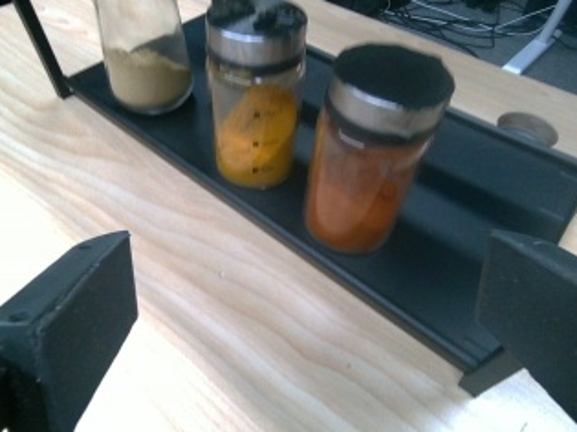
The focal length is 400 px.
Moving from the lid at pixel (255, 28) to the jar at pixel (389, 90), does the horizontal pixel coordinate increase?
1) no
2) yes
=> 2
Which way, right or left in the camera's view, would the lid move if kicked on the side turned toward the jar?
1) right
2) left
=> 2
